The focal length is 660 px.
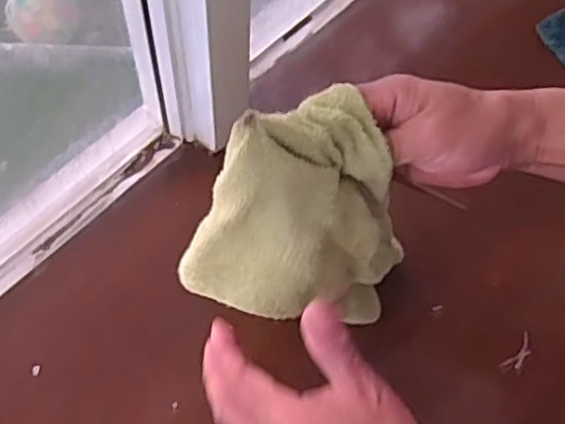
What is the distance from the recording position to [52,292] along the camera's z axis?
504mm

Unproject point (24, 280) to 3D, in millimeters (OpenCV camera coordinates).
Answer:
(-207, 55, 512)

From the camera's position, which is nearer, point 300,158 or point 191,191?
point 300,158

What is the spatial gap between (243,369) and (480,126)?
180mm

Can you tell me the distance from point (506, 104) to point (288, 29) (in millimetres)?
335

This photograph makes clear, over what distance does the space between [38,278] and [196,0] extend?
9.76 inches

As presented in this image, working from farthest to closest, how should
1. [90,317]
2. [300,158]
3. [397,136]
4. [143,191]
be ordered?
1. [143,191]
2. [90,317]
3. [397,136]
4. [300,158]

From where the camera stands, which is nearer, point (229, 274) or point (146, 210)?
point (229, 274)

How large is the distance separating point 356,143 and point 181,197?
245 millimetres

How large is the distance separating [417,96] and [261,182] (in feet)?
0.344

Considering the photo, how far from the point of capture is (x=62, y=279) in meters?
0.509

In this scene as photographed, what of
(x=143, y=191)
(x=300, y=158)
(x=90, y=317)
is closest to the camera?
(x=300, y=158)

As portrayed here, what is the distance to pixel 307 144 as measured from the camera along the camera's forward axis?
1.065 ft

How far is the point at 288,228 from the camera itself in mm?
343

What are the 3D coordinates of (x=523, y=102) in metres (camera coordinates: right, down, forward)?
(0.131, -0.061, 0.373)

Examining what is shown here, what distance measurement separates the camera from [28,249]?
0.527 metres

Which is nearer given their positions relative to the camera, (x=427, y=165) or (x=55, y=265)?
(x=427, y=165)

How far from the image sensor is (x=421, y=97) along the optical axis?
1.180 feet

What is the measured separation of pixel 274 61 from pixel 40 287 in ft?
1.003

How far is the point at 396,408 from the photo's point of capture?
0.324 m

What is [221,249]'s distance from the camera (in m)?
0.367

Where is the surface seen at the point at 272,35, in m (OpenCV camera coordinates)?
(-0.011, -0.177, 0.658)

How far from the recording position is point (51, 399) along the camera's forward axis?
0.475 meters
